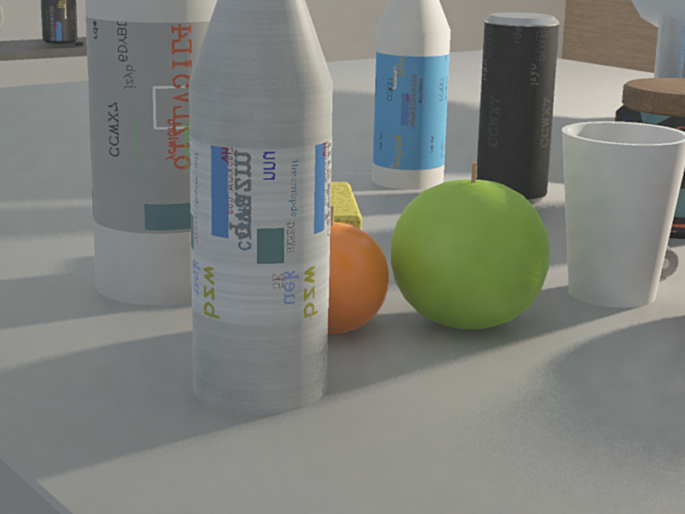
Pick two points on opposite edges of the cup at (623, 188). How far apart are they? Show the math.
Actual size ~ 10.8 cm
Edges: (623, 122), (623, 307)
Apparent size = 307 - 122 = 185 px
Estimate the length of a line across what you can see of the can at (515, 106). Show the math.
Actual size ~ 5.2 cm
Edges: (480, 104), (552, 109)
Apparent size = sqrt((552 - 480)**2 + (109 - 104)**2) = 72 px
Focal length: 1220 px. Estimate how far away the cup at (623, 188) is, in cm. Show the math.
Distance from the camera = focal length * actual size / apparent size = 1220 * 10.8 / 185 = 71.2 cm
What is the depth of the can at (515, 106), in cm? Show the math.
Distance from the camera = focal length * actual size / apparent size = 1220 * 5.2 / 72 = 88.1 cm
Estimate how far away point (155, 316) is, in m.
0.64
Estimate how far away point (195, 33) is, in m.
0.62
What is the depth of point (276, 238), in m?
0.50
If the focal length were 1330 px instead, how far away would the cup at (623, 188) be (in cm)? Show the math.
Distance from the camera = focal length * actual size / apparent size = 1330 * 10.8 / 185 = 77.6 cm
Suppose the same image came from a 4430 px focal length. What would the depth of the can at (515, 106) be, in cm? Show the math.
Distance from the camera = focal length * actual size / apparent size = 4430 * 5.2 / 72 = 319.9 cm
